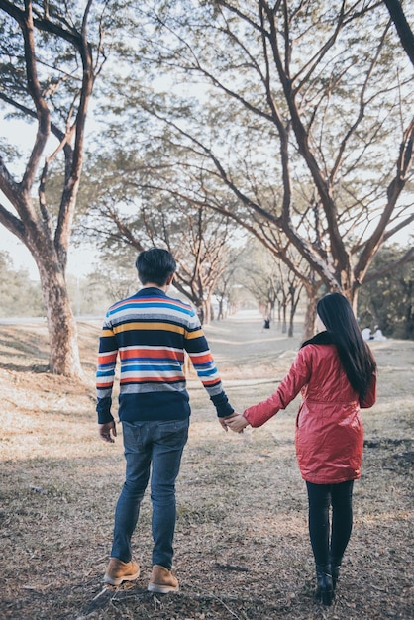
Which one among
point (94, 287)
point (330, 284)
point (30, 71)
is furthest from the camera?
point (94, 287)

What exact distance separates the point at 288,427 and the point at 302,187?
36.0 feet

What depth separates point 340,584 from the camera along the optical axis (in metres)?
2.65

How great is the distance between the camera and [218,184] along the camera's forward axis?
16406 millimetres

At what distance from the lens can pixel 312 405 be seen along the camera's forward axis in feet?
8.21

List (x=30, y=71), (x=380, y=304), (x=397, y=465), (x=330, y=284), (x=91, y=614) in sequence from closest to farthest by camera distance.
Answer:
(x=91, y=614) < (x=397, y=465) < (x=30, y=71) < (x=330, y=284) < (x=380, y=304)

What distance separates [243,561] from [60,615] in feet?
3.75

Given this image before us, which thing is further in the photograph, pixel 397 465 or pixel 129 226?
pixel 129 226

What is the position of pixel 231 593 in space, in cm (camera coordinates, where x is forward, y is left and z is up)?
(256, -13, -155)

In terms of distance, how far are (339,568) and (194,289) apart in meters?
14.7

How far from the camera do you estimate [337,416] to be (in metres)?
2.45

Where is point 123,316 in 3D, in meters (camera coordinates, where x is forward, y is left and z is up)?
(2.54, 0.45, -0.03)

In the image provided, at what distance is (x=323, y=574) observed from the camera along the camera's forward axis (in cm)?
247

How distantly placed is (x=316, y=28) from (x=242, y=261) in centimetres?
3635

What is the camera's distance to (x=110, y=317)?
2.57 meters

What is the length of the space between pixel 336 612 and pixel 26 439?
4.75 m

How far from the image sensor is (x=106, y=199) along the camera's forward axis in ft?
53.9

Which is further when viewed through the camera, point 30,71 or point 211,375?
point 30,71

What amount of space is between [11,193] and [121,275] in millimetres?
38865

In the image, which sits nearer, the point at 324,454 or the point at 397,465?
the point at 324,454

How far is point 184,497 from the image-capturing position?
13.6 feet

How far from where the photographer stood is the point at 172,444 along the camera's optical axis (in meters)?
2.47

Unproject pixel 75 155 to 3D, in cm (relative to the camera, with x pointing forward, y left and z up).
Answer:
(980, 274, 324)
